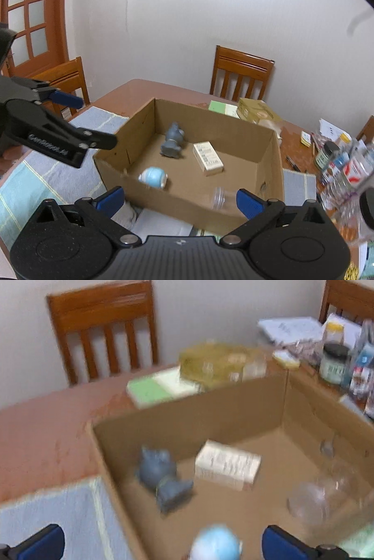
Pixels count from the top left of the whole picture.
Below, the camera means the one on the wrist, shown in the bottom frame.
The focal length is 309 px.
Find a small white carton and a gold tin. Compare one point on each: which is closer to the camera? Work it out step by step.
Small white carton: at (228, 464), depth ≈ 38.3 cm
Gold tin: at (216, 364), depth ≈ 48.6 cm
Compare the depths: 38.3 < 48.6
Closer to the camera: small white carton
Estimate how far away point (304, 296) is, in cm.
124.3
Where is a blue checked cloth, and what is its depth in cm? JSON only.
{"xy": [14, 528], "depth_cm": 35.6}
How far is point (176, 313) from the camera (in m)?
1.145
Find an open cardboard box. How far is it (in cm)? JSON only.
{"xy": [191, 412], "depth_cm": 37.7}
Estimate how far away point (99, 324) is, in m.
1.015
